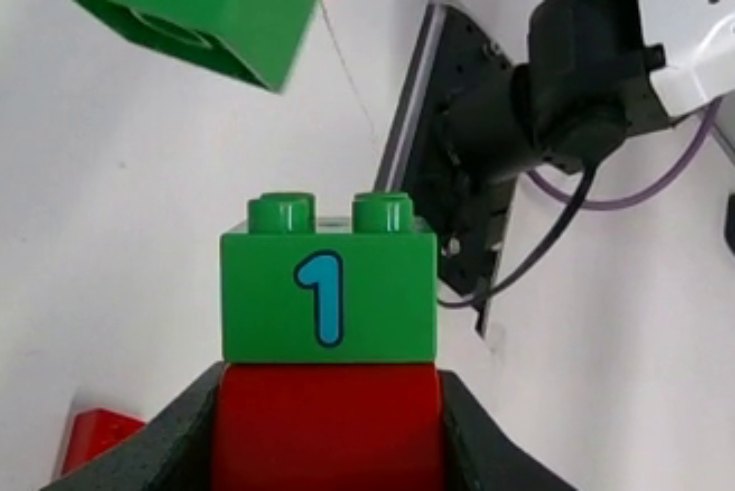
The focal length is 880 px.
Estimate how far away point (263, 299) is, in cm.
12.5
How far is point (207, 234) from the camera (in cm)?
41.4
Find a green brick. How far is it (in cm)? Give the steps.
Position in the image: (319, 290)
Opposite edges: (222, 278), (435, 278)
Size in the image = 435 - 222 = 213 px
True size: about 3.0 cm
Depth = focal length * true size / size in the image = 880 * 3.0 / 213 = 12.4 cm
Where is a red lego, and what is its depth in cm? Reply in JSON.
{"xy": [323, 451], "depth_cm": 11.7}
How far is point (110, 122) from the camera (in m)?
0.390
